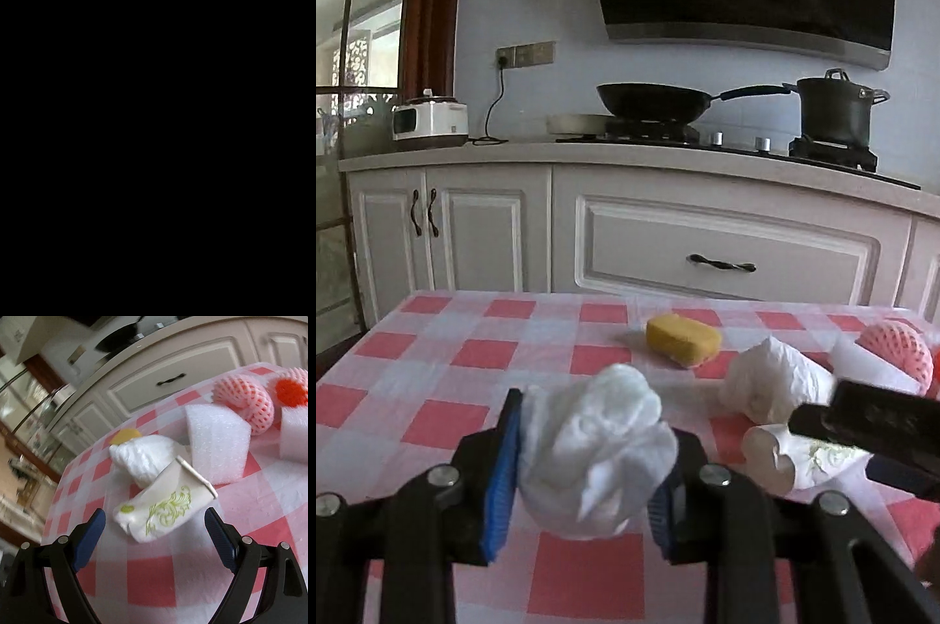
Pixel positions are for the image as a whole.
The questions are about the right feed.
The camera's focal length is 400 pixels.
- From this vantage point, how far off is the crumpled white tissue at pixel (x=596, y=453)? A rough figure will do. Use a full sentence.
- The crumpled white tissue at pixel (x=596, y=453) is at a depth of 9 centimetres.
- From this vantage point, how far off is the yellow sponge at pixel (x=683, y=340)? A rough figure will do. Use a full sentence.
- The yellow sponge at pixel (x=683, y=340) is at a depth of 36 centimetres.
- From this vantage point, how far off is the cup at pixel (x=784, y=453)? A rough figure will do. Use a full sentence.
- The cup at pixel (x=784, y=453) is at a depth of 20 centimetres.
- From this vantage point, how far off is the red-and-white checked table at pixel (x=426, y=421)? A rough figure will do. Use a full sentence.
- The red-and-white checked table at pixel (x=426, y=421) is at a depth of 29 centimetres.
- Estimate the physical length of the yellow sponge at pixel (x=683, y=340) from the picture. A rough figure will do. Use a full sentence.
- The overall length of the yellow sponge at pixel (x=683, y=340) works out to 8 centimetres.
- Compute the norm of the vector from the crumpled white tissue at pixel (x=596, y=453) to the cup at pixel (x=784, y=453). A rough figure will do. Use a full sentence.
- From the crumpled white tissue at pixel (x=596, y=453) to the cup at pixel (x=784, y=453) it is 18 centimetres.
